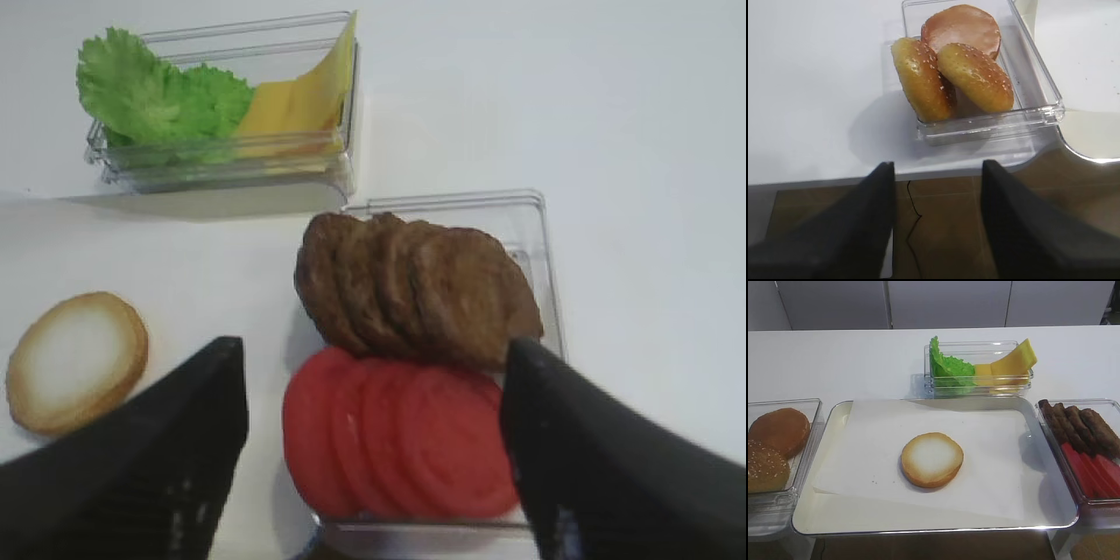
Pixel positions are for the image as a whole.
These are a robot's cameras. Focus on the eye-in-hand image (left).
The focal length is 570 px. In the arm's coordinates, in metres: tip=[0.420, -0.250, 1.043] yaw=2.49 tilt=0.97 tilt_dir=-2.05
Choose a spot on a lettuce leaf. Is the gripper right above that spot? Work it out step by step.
Lettuce leaf: at (157, 98)
Going straight down, the gripper lands at: (462, 517)
Gap right in the picture ≈ -0.217 m
Gap up in the picture ≈ 0.314 m
Picture right, in the arm's axes = (cos(yaw), sin(yaw)) = (cos(2.49), sin(2.49)) = (-0.795, 0.606)
Picture up, in the arm's axes = (-sin(yaw), cos(yaw)) = (-0.606, -0.795)
Move = gap right · picture right + gap up · picture up = -0.217 · (-0.795, 0.606) + 0.314 · (-0.606, -0.795) = (-0.018, -0.381) m
Target = tip + move = (0.420, -0.250) + (-0.018, -0.381) = (0.402, -0.631) m
Length of the move = √((-0.018)² + (-0.381)²) = 0.381 m
Lined up (within 0.02 m)? 0.381 ≥ 0.02, so no
